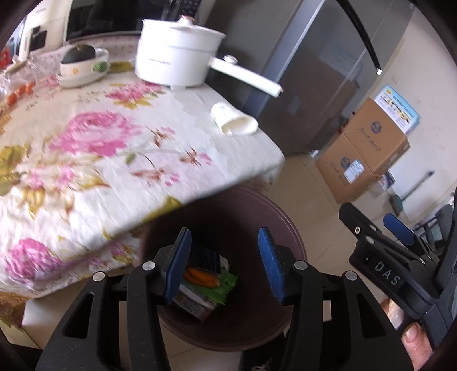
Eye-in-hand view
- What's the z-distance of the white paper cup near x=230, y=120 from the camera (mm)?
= 313
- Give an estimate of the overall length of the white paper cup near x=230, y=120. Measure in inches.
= 4.1
